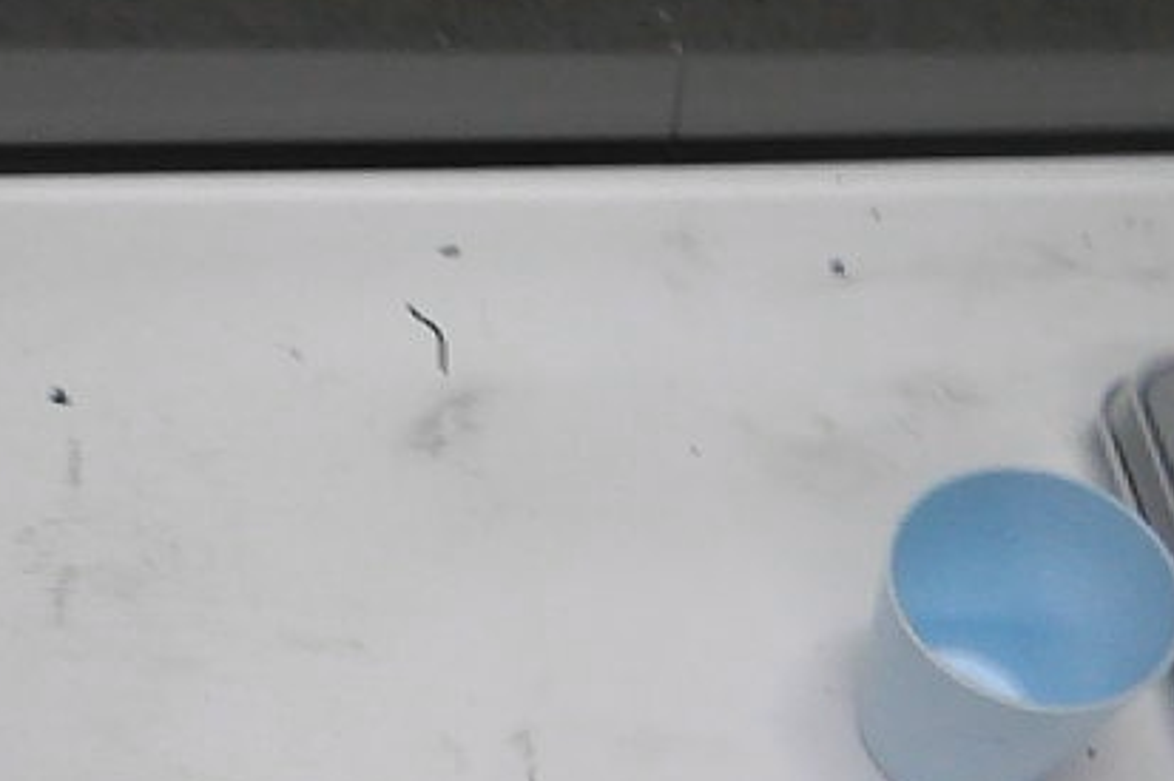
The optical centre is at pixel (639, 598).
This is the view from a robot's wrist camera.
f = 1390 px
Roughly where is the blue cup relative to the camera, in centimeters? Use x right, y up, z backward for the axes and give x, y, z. [11.5, -0.2, -40.9]
